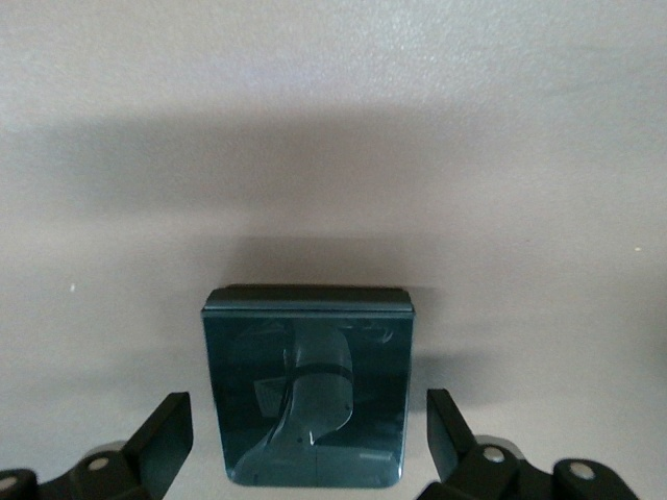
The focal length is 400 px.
Operator here: in the gripper camera, should I jog up or down to aim at the phone @ column 307, row 383?
A) up
B) down
Answer: A) up
Say the depth of the phone @ column 307, row 383.
A) 0.085 m
B) 0.141 m
C) 0.390 m
D) 0.234 m
Answer: B) 0.141 m
